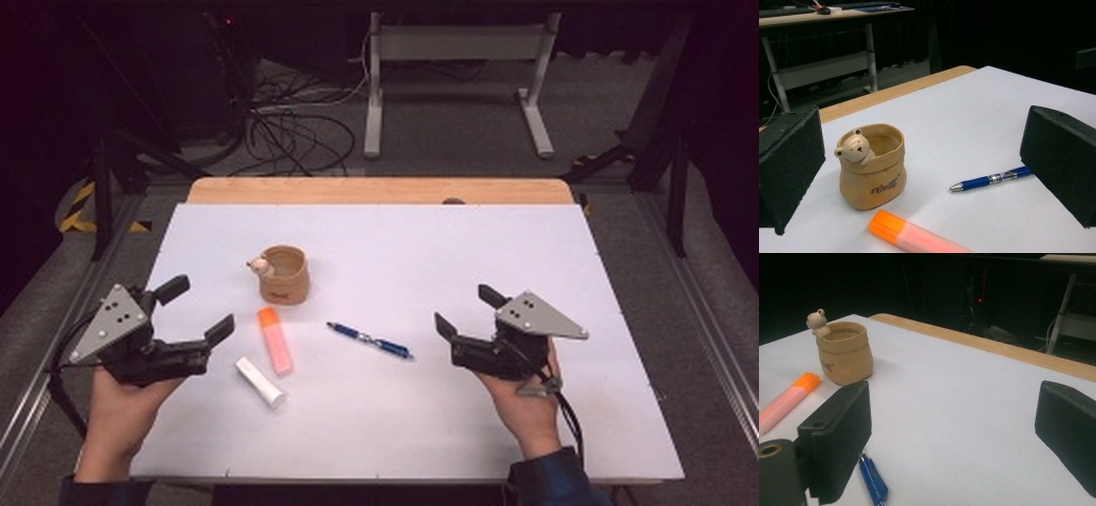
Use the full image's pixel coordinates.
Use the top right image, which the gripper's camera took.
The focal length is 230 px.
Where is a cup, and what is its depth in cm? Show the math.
Pixel: (874, 166)
Edge pixels: (841, 171), (903, 162)
Apparent span = sqrt((903 - 841)**2 + (171 - 162)**2) = 63 px
Actual span ~ 7.1 cm
Distance = focal length * actual span / apparent span = 230 * 7.1 / 63 = 25.9 cm
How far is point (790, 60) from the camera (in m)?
1.864
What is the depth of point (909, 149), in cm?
38.1
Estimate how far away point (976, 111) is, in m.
0.485
